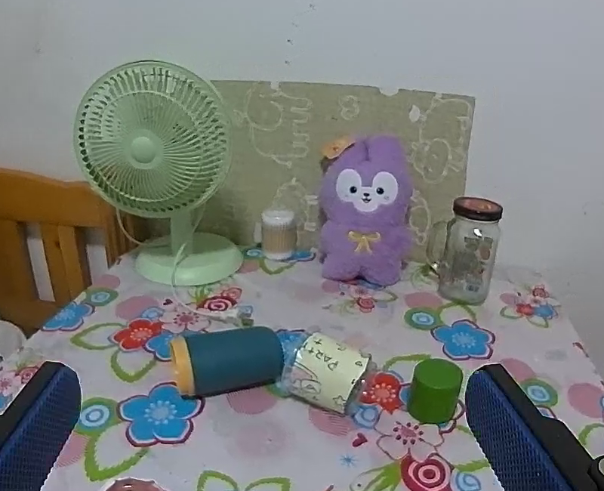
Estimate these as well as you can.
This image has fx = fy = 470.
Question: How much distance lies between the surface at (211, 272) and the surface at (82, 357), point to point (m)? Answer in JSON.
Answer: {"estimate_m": 0.25}

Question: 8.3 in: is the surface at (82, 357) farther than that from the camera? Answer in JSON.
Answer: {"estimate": true}

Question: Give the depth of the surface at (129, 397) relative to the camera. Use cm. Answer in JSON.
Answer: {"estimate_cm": 43}

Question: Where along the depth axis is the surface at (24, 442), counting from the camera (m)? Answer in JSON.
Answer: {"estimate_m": 0.07}

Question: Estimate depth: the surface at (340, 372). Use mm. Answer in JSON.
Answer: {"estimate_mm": 410}

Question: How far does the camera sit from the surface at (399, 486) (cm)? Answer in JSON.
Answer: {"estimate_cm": 35}

